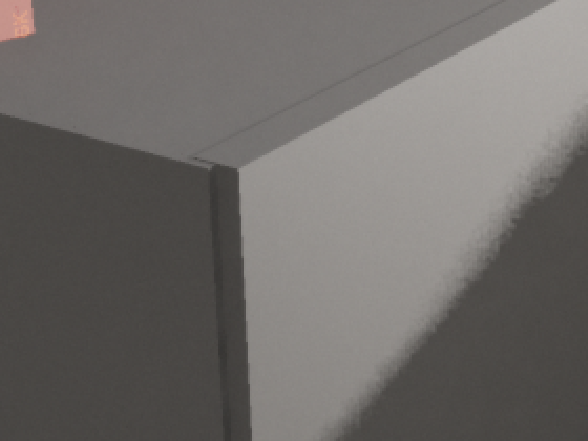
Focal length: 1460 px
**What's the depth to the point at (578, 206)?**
~24.3 inches.

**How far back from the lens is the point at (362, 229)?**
~18.9 inches.

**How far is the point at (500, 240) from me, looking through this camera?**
~22.2 inches.

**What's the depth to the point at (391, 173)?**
~19.1 inches.

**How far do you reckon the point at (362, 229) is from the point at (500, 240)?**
~4.1 inches.

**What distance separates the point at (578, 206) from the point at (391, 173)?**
~6.2 inches.

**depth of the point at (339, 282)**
~18.7 inches.

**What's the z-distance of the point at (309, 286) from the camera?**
~18.2 inches.

